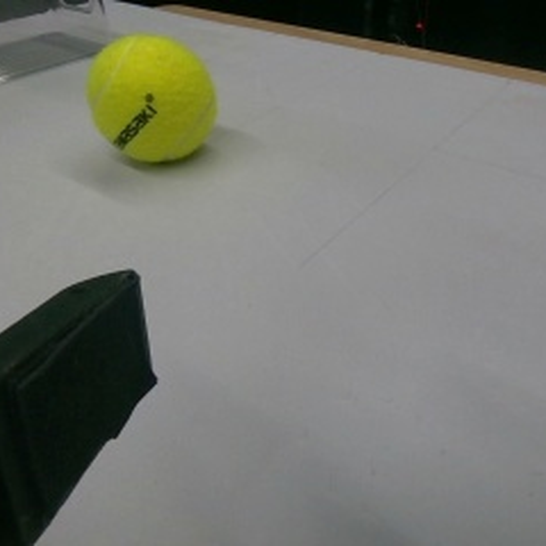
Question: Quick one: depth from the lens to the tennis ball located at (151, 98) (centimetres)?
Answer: 24.1 cm from the camera.

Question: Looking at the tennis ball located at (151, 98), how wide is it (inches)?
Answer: Around 2.5 in across.

